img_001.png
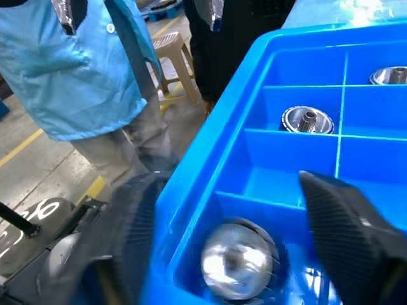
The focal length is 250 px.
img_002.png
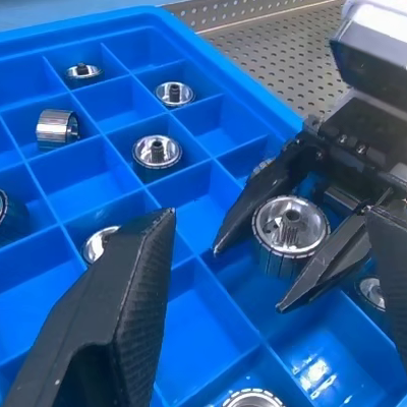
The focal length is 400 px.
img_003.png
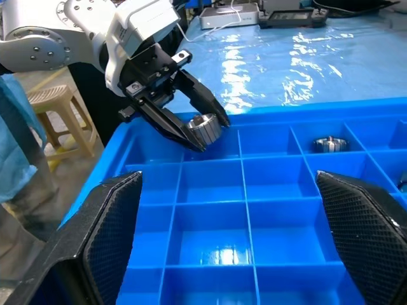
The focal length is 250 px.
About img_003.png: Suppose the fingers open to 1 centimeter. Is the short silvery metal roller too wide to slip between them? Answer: Yes.
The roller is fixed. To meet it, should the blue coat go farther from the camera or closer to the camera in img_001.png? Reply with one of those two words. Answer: Closer.
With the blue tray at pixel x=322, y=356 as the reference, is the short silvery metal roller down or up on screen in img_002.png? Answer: Up.
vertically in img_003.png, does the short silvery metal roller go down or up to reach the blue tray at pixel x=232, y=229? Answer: Down.
